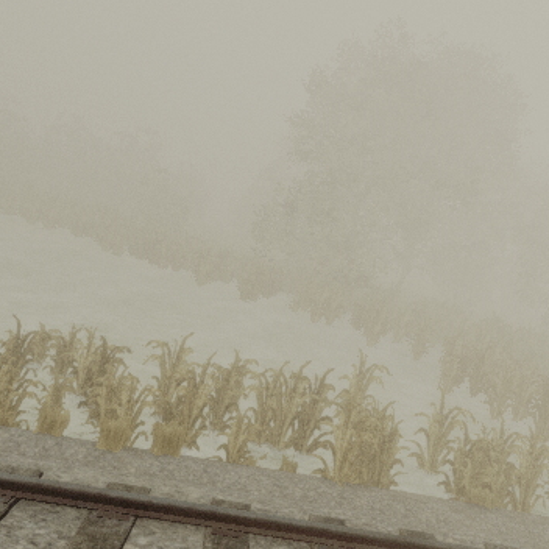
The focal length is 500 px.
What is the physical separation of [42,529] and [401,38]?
25.0 metres

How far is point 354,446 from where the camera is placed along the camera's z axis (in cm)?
806

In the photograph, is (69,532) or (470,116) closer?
(69,532)

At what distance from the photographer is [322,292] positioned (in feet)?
68.7

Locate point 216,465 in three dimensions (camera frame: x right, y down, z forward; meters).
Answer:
(-0.77, 2.76, 7.70)

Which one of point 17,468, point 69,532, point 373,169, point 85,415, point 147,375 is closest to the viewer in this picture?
point 69,532

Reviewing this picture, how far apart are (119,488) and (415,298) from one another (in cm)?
2759

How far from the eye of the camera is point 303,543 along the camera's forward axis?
6.04 meters

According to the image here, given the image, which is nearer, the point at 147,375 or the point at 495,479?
the point at 495,479

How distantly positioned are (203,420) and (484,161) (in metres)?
25.1

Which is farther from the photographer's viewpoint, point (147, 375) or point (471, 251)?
point (471, 251)

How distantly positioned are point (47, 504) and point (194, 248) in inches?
880

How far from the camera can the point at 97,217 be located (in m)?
29.3

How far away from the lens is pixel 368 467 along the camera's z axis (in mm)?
8891

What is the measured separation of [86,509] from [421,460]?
650 cm

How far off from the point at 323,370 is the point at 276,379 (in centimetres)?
657

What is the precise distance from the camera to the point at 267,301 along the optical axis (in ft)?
79.7

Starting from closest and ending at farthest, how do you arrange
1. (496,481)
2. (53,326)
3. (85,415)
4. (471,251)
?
(496,481) < (85,415) < (53,326) < (471,251)

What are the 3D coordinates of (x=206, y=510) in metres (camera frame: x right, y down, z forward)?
(-0.69, 2.64, 5.98)

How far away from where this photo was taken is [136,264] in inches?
1044

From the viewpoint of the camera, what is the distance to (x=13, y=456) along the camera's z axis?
22.5 ft

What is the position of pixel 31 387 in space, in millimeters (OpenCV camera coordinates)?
(-4777, 2249, 11267)

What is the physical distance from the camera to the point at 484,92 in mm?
25266
